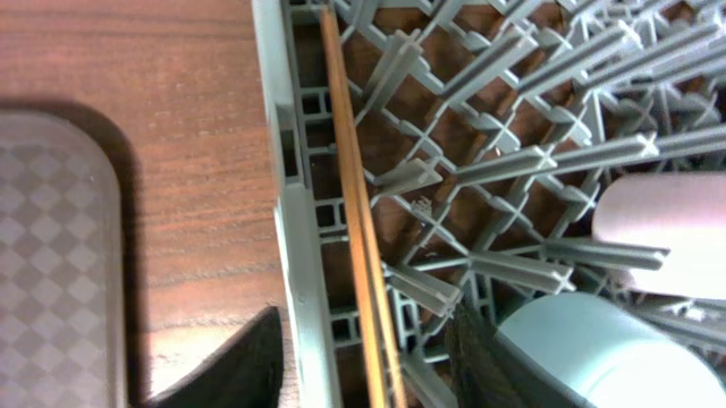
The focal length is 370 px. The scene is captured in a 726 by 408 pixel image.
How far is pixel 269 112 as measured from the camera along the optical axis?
13.3 cm

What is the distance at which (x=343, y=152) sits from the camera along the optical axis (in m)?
0.17

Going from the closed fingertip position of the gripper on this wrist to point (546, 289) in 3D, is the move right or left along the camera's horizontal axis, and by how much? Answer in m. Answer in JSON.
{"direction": "right", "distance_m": 0.081}

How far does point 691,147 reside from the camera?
0.20m

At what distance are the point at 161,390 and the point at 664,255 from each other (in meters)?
0.27

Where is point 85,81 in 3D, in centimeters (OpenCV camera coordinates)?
(-16.1, -7.1, 21.4)

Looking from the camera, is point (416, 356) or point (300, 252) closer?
point (300, 252)

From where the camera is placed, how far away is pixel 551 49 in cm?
24.2

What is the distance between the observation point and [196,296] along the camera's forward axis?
21.8 cm

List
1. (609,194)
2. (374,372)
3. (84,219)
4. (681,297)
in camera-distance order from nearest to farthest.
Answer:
(374,372)
(84,219)
(609,194)
(681,297)

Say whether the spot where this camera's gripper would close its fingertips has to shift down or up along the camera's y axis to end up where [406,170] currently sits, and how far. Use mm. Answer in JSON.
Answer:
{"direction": "up", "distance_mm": 49}

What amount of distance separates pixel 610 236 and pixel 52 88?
34.0cm

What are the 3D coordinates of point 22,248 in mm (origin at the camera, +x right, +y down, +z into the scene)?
(-187, 26, 202)

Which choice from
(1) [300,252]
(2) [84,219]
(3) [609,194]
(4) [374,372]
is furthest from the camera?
(3) [609,194]

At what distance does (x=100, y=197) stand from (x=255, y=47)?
129 mm

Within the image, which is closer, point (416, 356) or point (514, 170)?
point (514, 170)

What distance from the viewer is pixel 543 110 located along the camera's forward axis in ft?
0.80

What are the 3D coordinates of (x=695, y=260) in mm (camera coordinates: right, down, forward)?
(166, 29, 180)

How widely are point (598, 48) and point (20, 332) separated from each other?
1.105 ft

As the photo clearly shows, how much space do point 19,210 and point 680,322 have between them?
1.254 feet

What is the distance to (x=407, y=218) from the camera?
0.24 meters

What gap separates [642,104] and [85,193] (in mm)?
358

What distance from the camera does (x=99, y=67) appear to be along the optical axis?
0.707 ft

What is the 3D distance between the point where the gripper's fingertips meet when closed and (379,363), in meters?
0.07

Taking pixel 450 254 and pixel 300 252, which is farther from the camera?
pixel 450 254

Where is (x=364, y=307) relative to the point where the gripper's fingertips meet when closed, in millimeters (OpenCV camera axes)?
(2, 11, 67)

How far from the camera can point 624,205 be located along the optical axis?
8.54 inches
